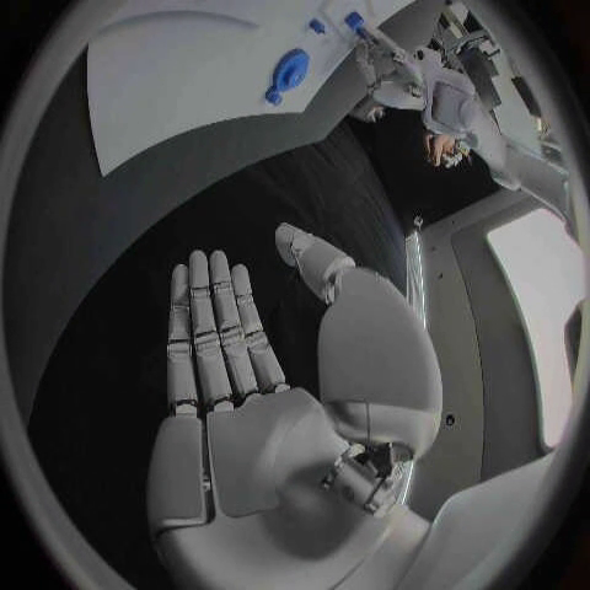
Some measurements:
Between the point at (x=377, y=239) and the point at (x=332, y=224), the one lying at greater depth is the point at (x=377, y=239).
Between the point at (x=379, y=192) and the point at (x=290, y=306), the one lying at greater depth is the point at (x=379, y=192).
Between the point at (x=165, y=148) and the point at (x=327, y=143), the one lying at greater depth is the point at (x=327, y=143).
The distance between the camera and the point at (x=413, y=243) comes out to 2.42 meters.
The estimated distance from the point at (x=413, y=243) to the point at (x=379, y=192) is 1.17 meters.
